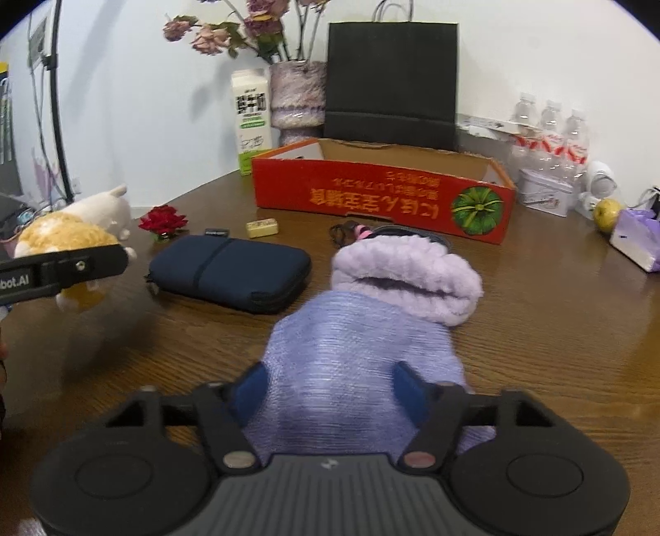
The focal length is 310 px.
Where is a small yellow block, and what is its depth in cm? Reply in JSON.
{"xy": [262, 228], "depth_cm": 31.7}
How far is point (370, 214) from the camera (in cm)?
34.9
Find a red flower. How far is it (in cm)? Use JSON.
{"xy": [163, 221], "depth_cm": 31.6}
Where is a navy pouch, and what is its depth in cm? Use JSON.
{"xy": [231, 272], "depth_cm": 21.1}
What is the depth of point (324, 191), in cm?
35.2
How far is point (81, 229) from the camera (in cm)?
13.8
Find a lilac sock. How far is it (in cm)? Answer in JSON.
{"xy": [371, 330], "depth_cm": 14.4}
